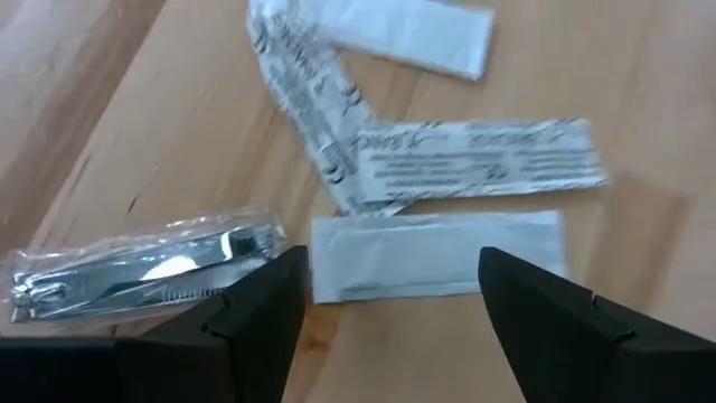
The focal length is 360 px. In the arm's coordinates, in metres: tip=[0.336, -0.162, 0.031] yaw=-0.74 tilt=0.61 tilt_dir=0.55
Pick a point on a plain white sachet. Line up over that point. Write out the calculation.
Plain white sachet: pixel (436, 256)
Going straight down, the gripper lands at: (381, 270)
Offset right in the picture ≈ 0.020 m
Offset up in the picture ≈ 0.005 m
Picture right, in the arm's axes = (cos(yaw), sin(yaw)) = (cos(-0.74), sin(-0.74)) = (0.738, -0.674)
Picture up, in the arm's axes = (-sin(yaw), cos(yaw)) = (0.674, 0.738)
Move = offset right × picture right + offset up × picture up = 0.020 × (0.738, -0.674) + 0.005 × (0.674, 0.738) = (0.018, -0.010) m
New position = tip + move = (0.336, -0.162) + (0.018, -0.010) = (0.354, -0.172) m
Distance to move = √(0.018² + (-0.010)²) = 0.021 m
Lined up before the move (within 0.02 m)? 0.021 ≥ 0.02, so no
